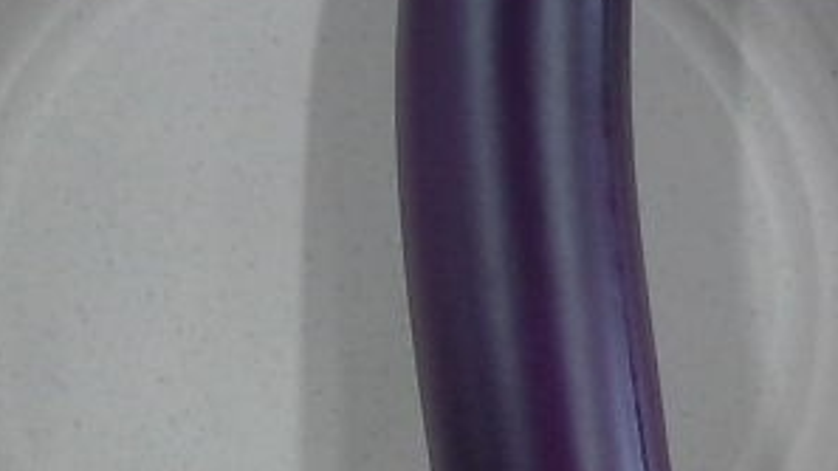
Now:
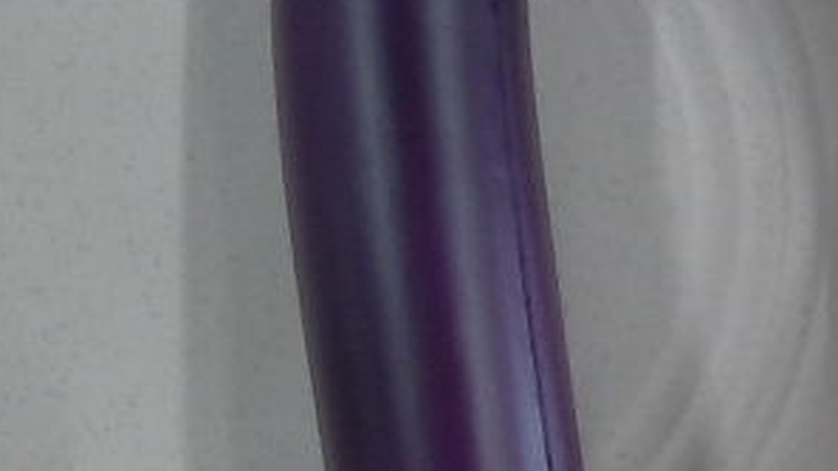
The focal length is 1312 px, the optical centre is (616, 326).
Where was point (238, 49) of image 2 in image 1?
[354, 155]
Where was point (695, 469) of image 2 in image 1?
out of view
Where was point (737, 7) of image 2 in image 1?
[820, 123]
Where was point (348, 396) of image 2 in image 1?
out of view
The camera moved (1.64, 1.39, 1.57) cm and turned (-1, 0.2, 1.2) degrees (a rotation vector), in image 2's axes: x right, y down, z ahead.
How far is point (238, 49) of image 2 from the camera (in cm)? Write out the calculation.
Same point in image 1: (354, 155)
Lens distortion: small
Corrected for the turn = (354, 155) rotated by (1, -0.2, -1.2) degrees = (345, 137)
Parallax in x = 345 - 238 = 107 px
Pixels from centre = 345 - 616 = -271 px
Depth = (focal length * move right - pixels from centre * move ahead) / parallax = (1312 * 1.64 - (-271) * 1.57) / 107 = (2151.68 - (-425.47)) / 107 = 2577.15 / 107 = 24.1 cm
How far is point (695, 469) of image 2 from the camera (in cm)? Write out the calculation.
Same point in image 1: out of view, so can't triangulate
Estimated depth ≈ 23.9 cm
